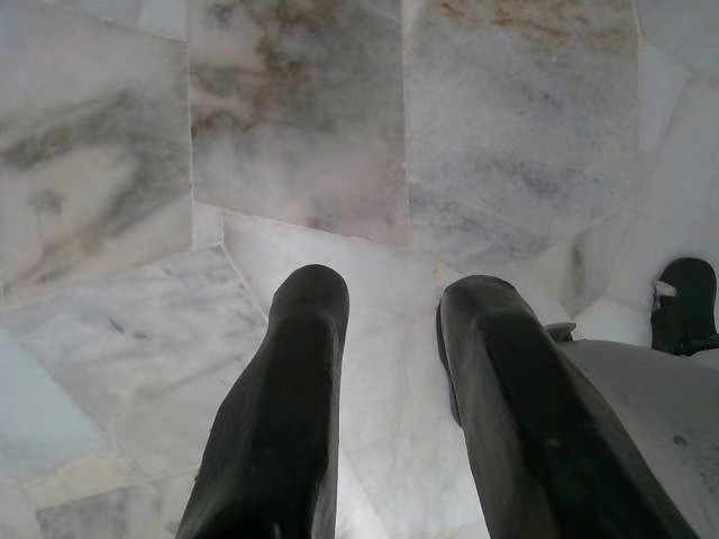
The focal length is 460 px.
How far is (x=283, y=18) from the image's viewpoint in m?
0.63

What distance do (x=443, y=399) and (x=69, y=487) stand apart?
0.59 metres

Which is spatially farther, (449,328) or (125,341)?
(125,341)

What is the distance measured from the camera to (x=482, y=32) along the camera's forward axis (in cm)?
61.2

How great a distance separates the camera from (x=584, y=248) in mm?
618

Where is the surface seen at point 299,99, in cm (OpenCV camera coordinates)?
(-9.0, -23.9, 63.3)

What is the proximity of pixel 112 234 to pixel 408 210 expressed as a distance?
43.0 cm

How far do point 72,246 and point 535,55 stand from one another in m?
0.71

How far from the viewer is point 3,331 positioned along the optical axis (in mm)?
690

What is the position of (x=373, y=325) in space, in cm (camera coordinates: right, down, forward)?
(1.4, 7.5, 64.6)

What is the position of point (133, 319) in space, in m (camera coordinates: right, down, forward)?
(-0.339, 0.070, 0.671)

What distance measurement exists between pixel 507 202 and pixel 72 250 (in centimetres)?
63.0

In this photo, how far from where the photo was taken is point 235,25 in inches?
25.00

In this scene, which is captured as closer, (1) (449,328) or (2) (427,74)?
(1) (449,328)

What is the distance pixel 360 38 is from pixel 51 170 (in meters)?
0.49

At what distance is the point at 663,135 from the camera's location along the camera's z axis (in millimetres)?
603

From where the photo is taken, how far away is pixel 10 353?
2.273 feet

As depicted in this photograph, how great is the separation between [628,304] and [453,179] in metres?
0.29

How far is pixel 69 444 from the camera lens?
0.70 m

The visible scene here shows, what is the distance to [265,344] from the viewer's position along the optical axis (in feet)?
0.28
